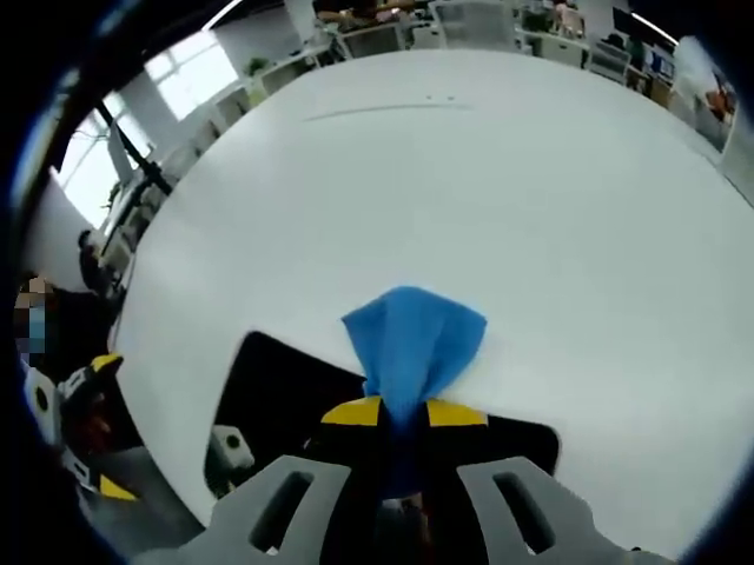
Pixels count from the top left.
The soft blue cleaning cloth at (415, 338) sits 4.3 in from the camera.
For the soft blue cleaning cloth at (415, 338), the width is 2.2 in.
